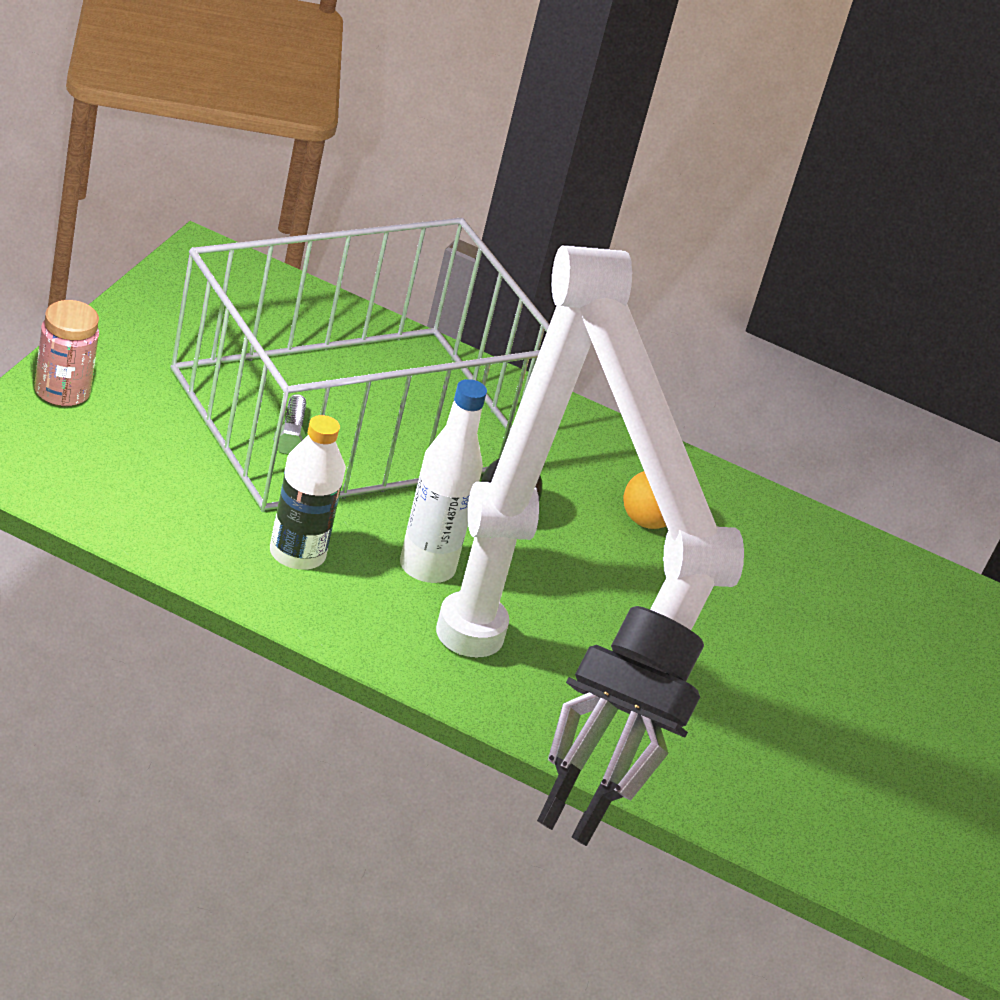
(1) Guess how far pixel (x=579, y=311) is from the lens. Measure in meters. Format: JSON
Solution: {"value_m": 2.35}
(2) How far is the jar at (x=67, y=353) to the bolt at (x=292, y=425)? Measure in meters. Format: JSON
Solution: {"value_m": 0.25}
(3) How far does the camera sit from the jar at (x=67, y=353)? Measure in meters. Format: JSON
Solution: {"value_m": 2.80}
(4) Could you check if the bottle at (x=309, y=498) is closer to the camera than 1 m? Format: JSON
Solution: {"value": false}
